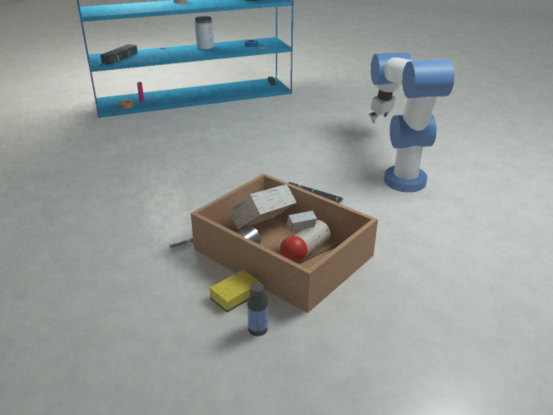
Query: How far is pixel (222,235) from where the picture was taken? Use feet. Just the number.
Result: 4.5
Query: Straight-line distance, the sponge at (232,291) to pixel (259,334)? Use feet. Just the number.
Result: 0.4
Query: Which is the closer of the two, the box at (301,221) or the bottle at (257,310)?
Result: bottle
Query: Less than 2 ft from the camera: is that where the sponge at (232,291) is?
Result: no
